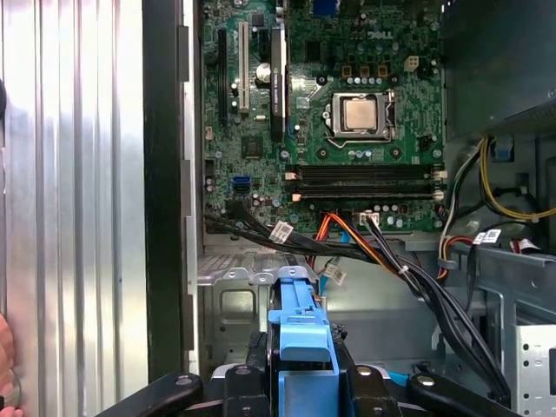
What's the minimum gripper opening that fits around the processor socket at (356, 116), in cm? -> about 5.0 cm
How long is the processor socket at (356, 116) from one end to the other, in cm? -> about 7.3 cm
Please tell me the depth of the motherboard as seen from the camera. (in cm) -> about 35.0 cm
